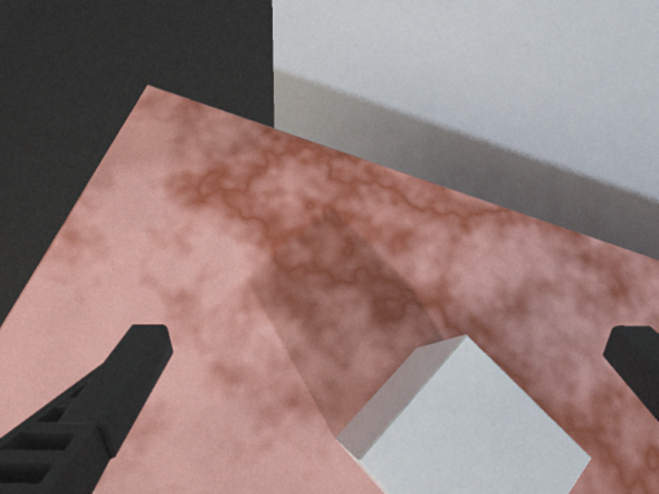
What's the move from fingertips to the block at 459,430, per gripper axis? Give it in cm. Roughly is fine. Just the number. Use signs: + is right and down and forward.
2, 3, 0
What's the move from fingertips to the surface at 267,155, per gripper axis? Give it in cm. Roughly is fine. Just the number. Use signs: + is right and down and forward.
-5, -2, 11
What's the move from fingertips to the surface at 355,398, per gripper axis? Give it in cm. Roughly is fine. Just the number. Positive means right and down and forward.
0, 6, 4
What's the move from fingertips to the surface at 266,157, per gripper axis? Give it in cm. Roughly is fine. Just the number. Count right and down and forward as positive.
-5, -2, 11
